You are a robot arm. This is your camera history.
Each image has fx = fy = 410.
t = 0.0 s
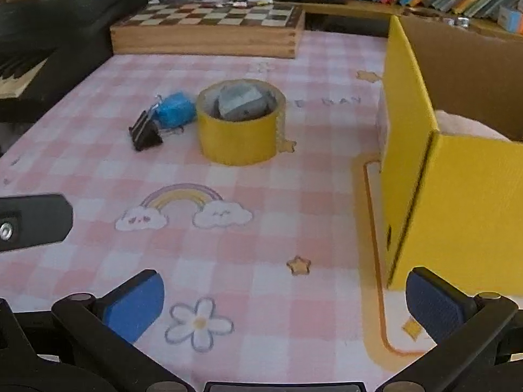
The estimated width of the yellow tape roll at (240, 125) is 7.4 centimetres.
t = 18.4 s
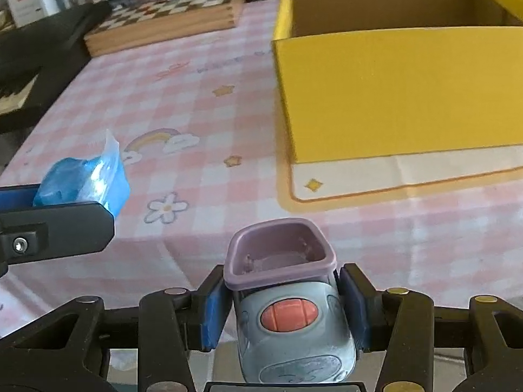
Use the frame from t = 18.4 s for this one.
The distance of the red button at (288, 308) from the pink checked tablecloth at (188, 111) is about 38.4 centimetres.
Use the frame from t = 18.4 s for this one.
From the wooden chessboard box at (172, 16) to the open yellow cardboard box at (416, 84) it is 48.6 centimetres.
